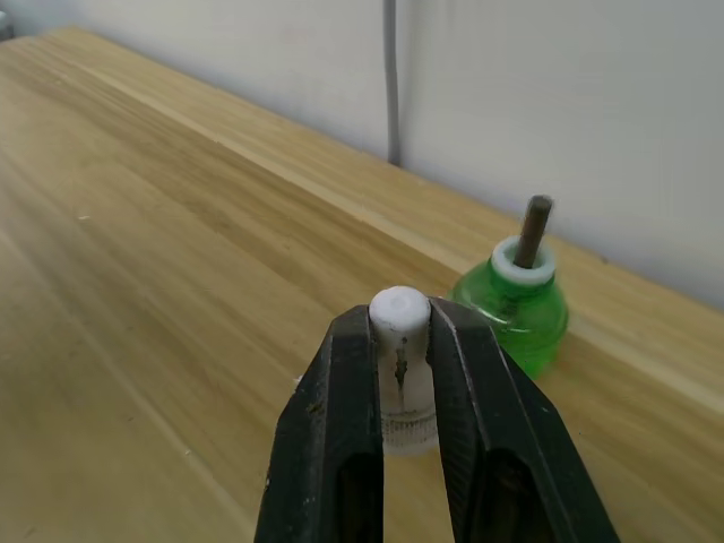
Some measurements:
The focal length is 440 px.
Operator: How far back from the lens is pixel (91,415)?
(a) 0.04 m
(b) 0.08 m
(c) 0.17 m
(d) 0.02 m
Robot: c
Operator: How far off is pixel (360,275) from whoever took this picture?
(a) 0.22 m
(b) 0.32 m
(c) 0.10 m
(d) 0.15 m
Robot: a
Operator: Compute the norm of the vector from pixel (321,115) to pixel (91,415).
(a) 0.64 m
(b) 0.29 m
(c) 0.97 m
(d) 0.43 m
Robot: b
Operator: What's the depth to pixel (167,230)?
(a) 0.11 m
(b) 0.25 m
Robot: b
